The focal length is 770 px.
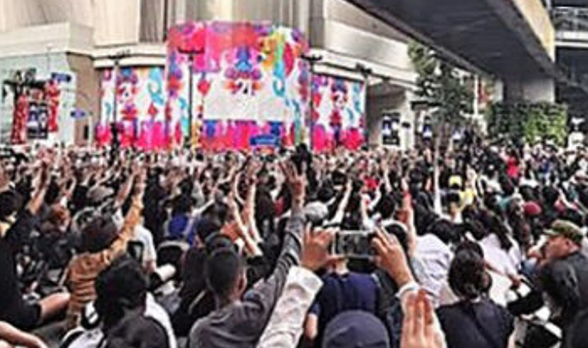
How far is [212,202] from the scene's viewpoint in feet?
29.6

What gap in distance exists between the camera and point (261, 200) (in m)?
8.52

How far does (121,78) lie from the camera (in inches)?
1773

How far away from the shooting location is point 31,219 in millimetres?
8487

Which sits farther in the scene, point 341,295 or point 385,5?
point 385,5

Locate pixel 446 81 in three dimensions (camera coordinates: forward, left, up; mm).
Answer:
(39593, -7869, 4716)

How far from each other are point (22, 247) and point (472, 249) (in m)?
5.16

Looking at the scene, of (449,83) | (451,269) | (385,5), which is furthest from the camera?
(449,83)

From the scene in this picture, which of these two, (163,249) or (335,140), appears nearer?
(163,249)

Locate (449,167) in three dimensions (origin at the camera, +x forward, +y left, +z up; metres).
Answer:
(15.56, -3.18, 0.13)

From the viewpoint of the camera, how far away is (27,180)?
41.7 ft

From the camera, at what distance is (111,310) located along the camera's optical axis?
342 cm

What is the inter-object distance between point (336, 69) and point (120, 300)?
142ft

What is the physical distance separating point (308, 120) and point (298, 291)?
133ft

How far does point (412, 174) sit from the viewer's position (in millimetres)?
14757

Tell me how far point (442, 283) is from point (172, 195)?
6.38 meters

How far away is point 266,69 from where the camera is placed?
1653 inches

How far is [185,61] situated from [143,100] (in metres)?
3.48

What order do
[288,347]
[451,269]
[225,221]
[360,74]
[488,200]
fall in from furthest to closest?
[360,74]
[488,200]
[225,221]
[451,269]
[288,347]

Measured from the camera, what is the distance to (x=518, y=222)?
23.8 ft

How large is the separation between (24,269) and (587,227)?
5.58 meters

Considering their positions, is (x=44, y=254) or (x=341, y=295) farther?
(x=44, y=254)

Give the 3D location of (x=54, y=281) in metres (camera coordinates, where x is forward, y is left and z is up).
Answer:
(8.75, 2.59, -1.20)
